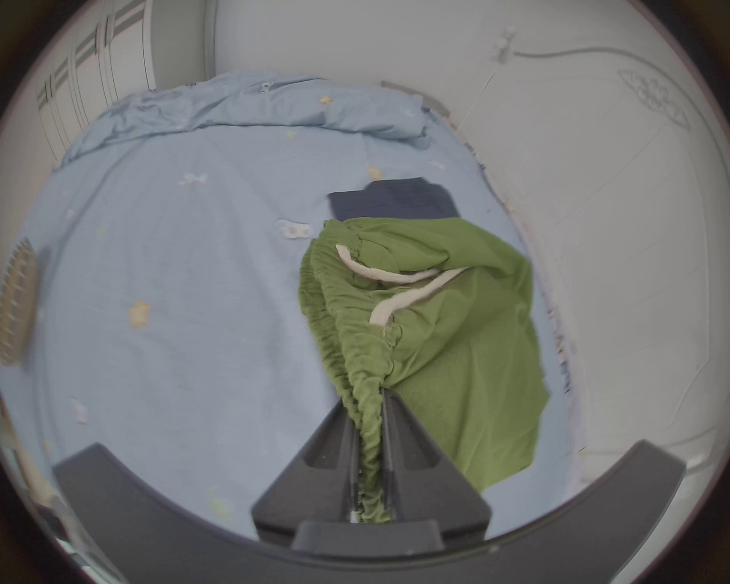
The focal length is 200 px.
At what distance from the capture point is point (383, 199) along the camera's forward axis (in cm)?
30.1

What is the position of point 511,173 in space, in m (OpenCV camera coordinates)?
(0.465, -0.375, 0.470)

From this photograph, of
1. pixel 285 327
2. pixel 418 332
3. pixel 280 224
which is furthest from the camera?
pixel 280 224

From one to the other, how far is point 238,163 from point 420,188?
0.334 metres

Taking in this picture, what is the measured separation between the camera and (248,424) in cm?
15.5

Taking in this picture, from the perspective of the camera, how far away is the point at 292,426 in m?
0.165

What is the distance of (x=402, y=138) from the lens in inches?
17.00

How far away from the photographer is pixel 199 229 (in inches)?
8.49

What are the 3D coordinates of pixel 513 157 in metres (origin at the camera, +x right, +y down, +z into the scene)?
(0.473, -0.427, 0.449)

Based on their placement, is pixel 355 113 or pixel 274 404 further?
pixel 355 113

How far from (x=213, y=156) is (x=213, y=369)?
38.5 cm

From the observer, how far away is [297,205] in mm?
271

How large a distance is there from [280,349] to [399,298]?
134mm

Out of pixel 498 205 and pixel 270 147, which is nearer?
pixel 270 147

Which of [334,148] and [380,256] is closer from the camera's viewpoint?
[380,256]

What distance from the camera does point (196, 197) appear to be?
232mm

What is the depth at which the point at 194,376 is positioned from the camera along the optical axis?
0.156 metres

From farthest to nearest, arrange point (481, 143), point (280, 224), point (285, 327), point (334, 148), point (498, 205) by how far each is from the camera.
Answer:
point (481, 143) > point (498, 205) > point (334, 148) > point (280, 224) > point (285, 327)

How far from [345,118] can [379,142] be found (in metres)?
0.103

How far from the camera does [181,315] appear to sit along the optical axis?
0.571 feet

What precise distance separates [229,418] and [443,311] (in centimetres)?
22.9

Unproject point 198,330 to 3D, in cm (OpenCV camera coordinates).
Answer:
(-18.0, 4.2, 17.4)

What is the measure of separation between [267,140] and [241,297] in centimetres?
35.5
